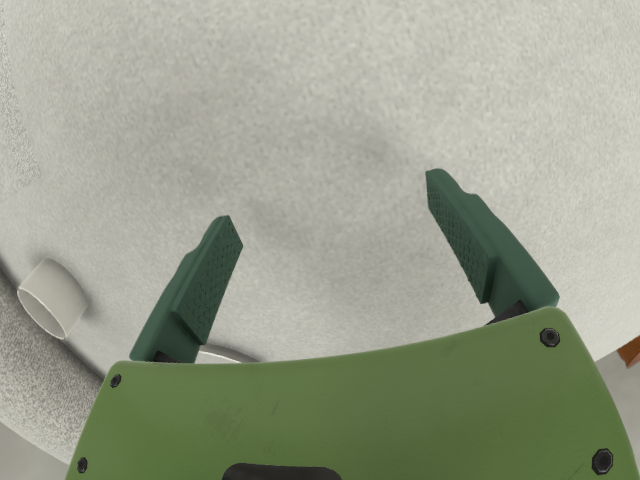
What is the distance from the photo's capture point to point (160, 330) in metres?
0.084

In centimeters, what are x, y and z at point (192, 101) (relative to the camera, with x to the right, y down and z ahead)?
(-8.0, -8.7, 15.0)

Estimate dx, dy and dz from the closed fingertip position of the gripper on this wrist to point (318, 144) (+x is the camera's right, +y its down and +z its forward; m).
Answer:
(-0.005, -0.043, 0.021)

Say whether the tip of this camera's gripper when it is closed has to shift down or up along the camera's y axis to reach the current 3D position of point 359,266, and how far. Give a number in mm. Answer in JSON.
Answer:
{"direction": "down", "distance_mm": 36}

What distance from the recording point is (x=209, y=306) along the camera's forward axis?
0.113 meters

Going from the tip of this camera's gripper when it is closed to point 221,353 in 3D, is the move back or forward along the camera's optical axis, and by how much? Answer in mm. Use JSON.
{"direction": "forward", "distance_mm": 137}

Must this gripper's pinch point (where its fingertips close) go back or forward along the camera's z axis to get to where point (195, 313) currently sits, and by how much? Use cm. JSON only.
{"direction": "back", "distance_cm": 4.5}

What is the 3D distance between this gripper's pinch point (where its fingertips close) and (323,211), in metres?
0.047

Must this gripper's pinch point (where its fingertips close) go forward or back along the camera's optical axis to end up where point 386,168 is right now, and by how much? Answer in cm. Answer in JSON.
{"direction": "forward", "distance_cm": 2.8}

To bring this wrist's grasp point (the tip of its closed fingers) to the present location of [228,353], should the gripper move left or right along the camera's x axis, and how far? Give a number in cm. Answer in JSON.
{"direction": "left", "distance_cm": 10.6}

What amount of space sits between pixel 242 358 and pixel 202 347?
0.047 meters

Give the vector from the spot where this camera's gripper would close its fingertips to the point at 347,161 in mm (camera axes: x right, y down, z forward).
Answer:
(13, -34, 26)

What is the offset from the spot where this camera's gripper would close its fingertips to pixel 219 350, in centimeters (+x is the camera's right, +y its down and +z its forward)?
(-11.6, 13.9, 14.1)

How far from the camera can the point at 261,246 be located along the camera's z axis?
8.33 inches

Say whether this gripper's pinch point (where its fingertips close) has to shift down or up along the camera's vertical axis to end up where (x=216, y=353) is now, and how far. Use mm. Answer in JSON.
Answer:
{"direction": "down", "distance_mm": 140}

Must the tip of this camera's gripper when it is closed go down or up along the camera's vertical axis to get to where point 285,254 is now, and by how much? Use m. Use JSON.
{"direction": "down", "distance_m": 0.026}

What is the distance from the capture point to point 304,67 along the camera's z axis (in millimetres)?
140

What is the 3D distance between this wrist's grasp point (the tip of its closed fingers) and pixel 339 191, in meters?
0.043
